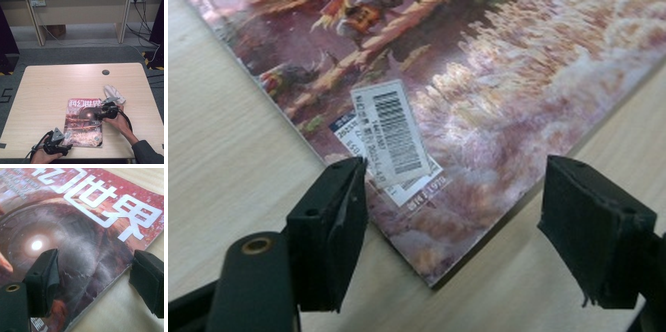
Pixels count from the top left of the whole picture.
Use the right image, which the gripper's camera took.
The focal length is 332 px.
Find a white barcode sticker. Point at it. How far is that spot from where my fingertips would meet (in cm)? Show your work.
Where the fingertips would meet: pixel (458, 177), depth ≈ 11.4 cm
White barcode sticker: pixel (392, 134), depth ≈ 12.7 cm
Ahead = object depth - fingertip depth = 12.7 - 11.4 = 1.3 cm
Right of the fingertips ≈ -2.4 cm
Down from the fingertips ≈ -1.5 cm
Total distance = sqrt(ahead^2 + right^2 + down^2) = sqrt(1.3^2 + (-2.4)^2 + (-1.5)^2) = 3.1 cm
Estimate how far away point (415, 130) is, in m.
0.128
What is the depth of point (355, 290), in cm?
10.5
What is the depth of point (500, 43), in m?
0.140
